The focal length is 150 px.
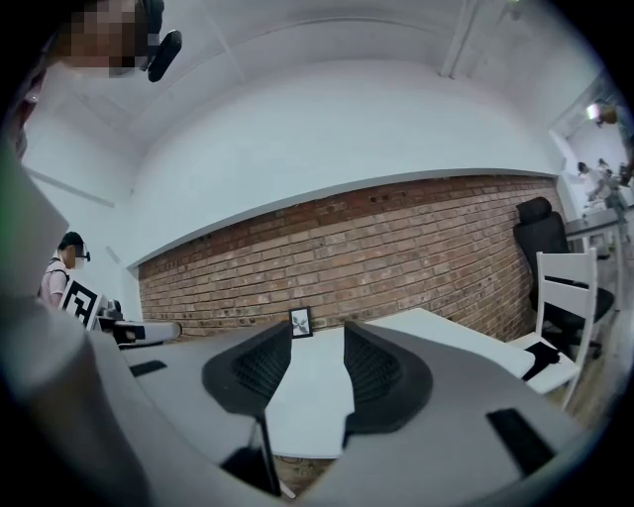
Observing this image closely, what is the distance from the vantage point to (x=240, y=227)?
2.853ft

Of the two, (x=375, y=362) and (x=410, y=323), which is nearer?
(x=375, y=362)

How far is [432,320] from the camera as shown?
0.489 metres

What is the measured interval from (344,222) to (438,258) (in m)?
0.558

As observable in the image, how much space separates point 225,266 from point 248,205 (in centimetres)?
42.0

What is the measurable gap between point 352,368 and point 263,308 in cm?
79.2

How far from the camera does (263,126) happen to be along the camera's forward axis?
0.802 meters

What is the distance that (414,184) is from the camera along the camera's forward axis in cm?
75.9

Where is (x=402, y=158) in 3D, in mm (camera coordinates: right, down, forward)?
(443, -487, 648)

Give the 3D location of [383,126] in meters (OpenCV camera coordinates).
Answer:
(0.392, -0.748, 0.691)

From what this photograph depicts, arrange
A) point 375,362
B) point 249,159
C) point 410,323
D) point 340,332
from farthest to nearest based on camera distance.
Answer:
1. point 249,159
2. point 340,332
3. point 410,323
4. point 375,362

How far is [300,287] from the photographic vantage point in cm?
76.4

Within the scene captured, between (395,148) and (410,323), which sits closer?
(410,323)

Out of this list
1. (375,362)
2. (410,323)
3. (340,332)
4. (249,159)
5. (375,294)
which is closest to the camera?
(375,362)

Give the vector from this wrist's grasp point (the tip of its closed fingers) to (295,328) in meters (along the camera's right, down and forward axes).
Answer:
(-0.104, 0.328, 0.581)

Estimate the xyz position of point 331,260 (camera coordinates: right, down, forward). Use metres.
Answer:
(0.068, 0.048, 0.764)

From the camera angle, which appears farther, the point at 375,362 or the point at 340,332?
the point at 340,332

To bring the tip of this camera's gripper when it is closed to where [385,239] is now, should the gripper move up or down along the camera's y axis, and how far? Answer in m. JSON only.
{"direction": "up", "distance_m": 0.118}

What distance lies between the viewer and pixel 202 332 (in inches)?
31.59

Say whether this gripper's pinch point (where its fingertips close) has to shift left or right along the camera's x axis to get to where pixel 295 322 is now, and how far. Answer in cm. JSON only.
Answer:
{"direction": "left", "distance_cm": 10.6}

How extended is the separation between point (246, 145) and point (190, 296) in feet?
3.648

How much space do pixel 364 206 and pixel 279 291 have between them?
65.3 centimetres

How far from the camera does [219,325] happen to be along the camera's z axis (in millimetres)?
793

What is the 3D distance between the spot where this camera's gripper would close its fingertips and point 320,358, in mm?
474

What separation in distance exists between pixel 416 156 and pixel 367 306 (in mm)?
839

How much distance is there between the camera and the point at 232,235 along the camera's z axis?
0.871 m

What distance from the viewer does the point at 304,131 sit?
0.749m
